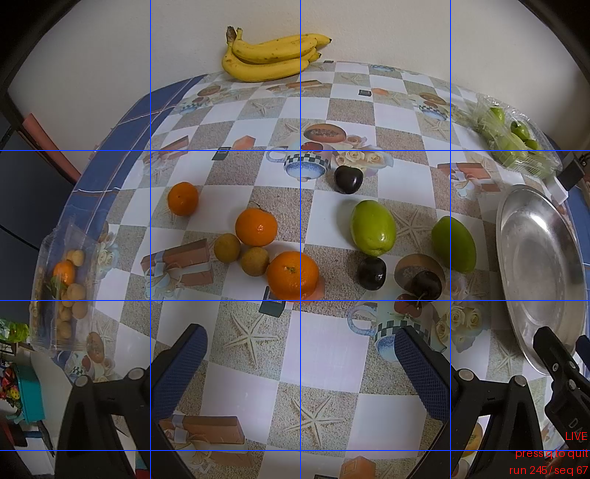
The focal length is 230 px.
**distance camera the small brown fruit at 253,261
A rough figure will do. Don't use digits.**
eighteen centimetres

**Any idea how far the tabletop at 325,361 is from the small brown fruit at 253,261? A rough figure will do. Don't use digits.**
ten centimetres

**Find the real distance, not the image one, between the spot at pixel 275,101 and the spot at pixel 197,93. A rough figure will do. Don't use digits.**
twenty-one centimetres

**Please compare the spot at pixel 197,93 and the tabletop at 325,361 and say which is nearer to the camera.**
the tabletop at 325,361

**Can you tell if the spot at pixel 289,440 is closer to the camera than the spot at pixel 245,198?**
yes

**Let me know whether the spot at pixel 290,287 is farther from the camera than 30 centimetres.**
no

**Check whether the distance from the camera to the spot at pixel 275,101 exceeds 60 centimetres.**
no

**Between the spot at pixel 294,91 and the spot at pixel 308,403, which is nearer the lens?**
the spot at pixel 308,403

